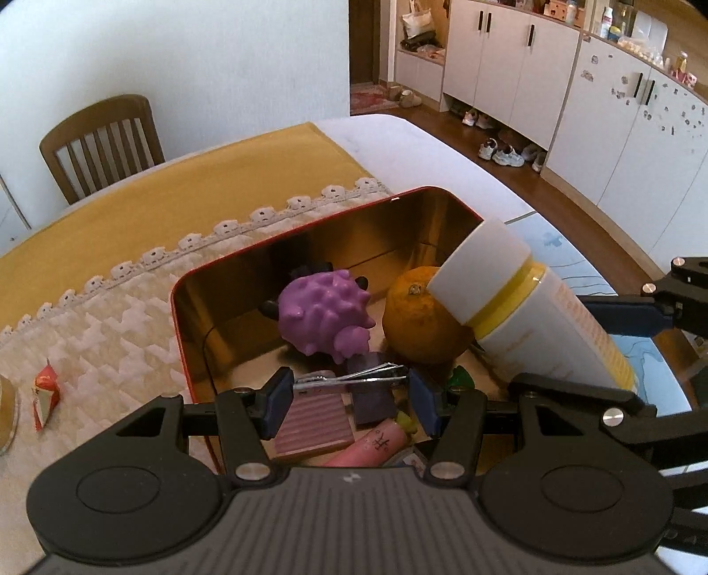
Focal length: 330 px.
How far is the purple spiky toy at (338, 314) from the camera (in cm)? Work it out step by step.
Actual span ≈ 5.5 cm
Endpoints: (275, 299), (375, 324)
Span in pixels = √((375 − 275)² + (324 − 299)²) = 103 px
Distance from the camera = focal length × actual span / span in pixels = 330 × 5.5 / 103 = 17.6 cm
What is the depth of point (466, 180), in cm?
32.7
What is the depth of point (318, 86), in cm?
99.0
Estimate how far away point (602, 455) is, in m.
0.051
